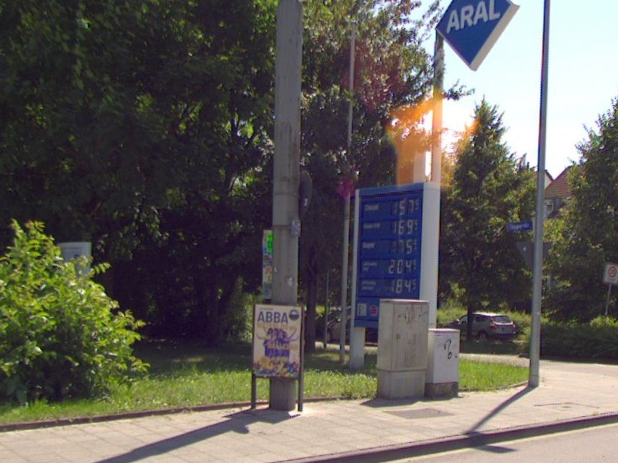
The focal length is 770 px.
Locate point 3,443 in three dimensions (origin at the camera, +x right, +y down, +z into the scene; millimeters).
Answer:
(-2845, 1896, 7072)

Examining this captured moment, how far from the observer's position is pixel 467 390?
39.8ft

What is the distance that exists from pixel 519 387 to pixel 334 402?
450 centimetres

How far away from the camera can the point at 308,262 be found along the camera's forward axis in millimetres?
18911

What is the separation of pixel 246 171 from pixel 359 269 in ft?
9.23

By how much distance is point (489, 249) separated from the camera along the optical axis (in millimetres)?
33702

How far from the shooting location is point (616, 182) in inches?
1064

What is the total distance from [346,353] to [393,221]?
319 cm

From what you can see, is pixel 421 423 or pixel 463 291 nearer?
pixel 421 423

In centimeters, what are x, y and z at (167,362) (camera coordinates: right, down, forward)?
(-261, 232, 1409)

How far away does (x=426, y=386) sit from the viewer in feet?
37.2

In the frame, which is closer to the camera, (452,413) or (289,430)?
(289,430)

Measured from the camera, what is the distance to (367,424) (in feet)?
28.8

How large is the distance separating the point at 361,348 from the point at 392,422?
6208 mm

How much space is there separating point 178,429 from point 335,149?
29.9 ft

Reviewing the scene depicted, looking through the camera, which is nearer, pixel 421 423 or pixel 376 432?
pixel 376 432

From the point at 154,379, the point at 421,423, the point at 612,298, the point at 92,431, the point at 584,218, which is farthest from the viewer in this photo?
the point at 612,298

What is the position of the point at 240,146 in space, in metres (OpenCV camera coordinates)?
(-1.37, -1.62, 15.65)

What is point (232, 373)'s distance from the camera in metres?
12.1

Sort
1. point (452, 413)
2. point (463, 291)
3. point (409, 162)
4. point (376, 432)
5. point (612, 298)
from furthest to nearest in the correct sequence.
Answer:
point (463, 291)
point (612, 298)
point (409, 162)
point (452, 413)
point (376, 432)

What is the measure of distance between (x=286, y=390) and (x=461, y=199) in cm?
2557

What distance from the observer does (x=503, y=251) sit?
111 ft

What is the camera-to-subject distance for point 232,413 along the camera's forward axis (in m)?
8.89
